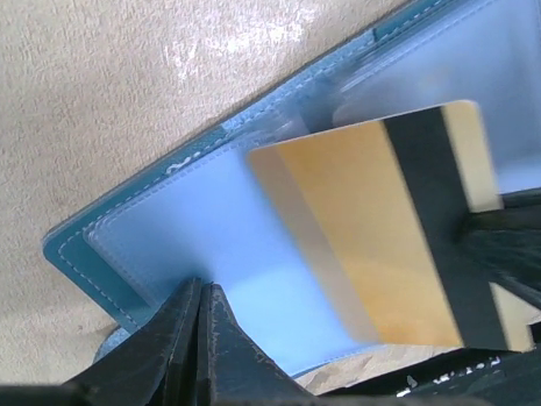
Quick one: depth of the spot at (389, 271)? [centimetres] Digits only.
14.0
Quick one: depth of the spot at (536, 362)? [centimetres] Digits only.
24.9
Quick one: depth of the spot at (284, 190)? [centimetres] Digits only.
13.4
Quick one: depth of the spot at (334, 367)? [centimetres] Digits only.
20.5
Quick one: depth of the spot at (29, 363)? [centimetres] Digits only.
15.0
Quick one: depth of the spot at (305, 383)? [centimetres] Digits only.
20.5
